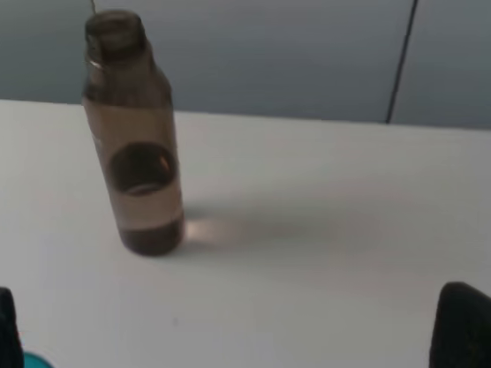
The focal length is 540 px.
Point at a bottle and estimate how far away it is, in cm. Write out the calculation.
Position in the image: (126, 93)
Opposite edges: (93, 137), (174, 128)
Size in the image = √((174 - 93)² + (137 - 128)²) = 81 px
Real size ≈ 5.9 cm
Distance = focal length · real size / size in the image = 540 · 5.9 / 81 = 39.3 cm
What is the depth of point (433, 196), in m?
0.518
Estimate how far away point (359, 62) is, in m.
0.685
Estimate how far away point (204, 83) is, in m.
0.733
